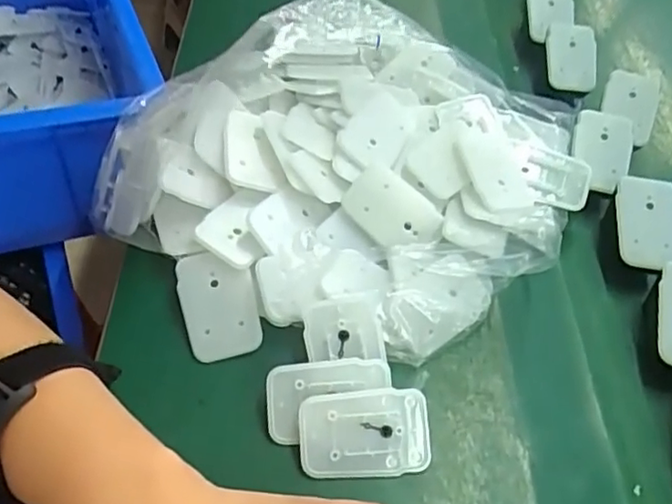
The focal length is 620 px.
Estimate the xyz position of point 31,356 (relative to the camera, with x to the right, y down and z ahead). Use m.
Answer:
(-0.146, 0.050, 0.295)

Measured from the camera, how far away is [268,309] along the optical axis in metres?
0.36

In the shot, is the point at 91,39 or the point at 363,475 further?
the point at 91,39

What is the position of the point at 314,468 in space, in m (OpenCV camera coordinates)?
(-0.012, 0.115, 0.327)

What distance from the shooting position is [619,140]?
1.524 feet

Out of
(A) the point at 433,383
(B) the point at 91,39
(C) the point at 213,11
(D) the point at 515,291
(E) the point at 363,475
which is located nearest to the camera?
(E) the point at 363,475

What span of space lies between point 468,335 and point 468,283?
0.03 meters

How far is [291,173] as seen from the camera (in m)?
0.41

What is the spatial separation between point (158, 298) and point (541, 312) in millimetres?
248

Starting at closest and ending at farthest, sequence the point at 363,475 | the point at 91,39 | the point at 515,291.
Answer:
the point at 363,475
the point at 515,291
the point at 91,39

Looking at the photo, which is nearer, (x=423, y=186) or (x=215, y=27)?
(x=423, y=186)

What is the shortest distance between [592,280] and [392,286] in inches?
5.88

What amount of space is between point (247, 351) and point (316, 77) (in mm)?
231

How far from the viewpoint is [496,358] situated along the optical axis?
380 millimetres

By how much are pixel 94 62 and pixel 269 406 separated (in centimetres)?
44.5

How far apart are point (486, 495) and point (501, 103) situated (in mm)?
296

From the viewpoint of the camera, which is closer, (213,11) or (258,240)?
(258,240)

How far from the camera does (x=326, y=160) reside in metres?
0.42

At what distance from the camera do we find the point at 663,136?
527 millimetres

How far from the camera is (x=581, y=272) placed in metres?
0.43

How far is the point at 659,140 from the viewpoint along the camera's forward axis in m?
0.53

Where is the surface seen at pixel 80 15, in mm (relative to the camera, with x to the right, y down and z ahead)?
(-272, -252, 666)

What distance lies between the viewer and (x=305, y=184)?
408 mm
